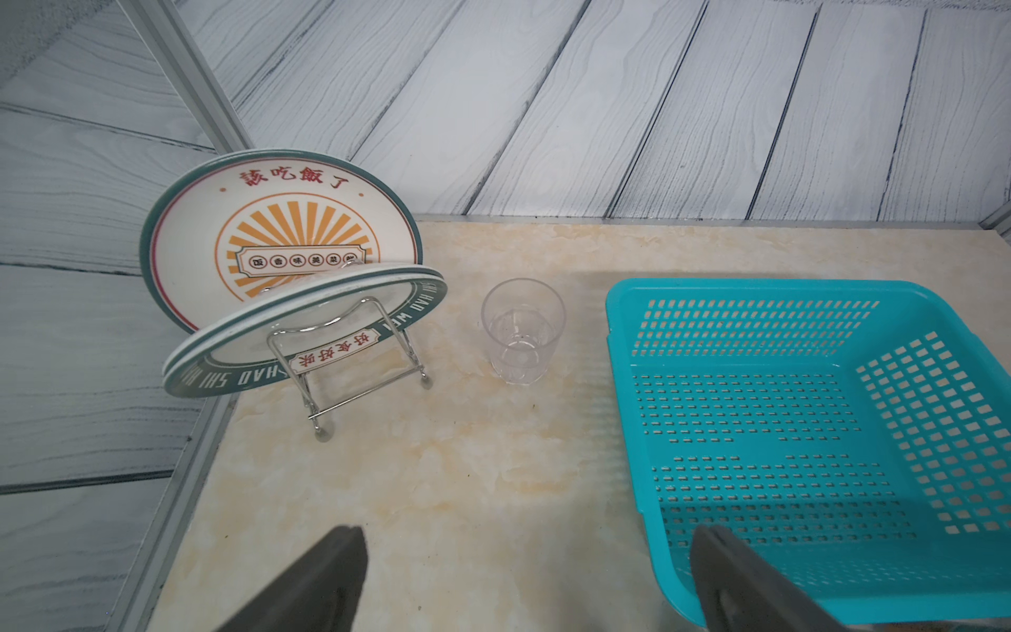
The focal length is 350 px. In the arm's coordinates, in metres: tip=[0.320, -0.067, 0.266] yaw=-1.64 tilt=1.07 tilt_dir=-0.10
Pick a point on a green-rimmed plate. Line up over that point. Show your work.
Green-rimmed plate: pixel (265, 218)
Spot straight below the gripper: (498, 573)
Offset right in the image: about -0.189 m
Offset up in the image: about 0.207 m
Image right, in the arm's axes = (cos(yaw), sin(yaw)) = (cos(-1.64), sin(-1.64)) = (-0.069, -0.998)
Image up, in the arm's axes = (-sin(yaw), cos(yaw)) = (0.998, -0.069)
Move = offset right * image right + offset up * image up = -0.189 * (-0.069, -0.998) + 0.207 * (0.998, -0.069) = (0.220, 0.174) m
Goal = tip + move = (0.320, -0.067) + (0.220, 0.174) = (0.540, 0.107) m
Length of the move = sqrt(0.220^2 + 0.174^2) = 0.280 m
Lined up to begin with (within 0.02 m)? 0.280 >= 0.02, so no
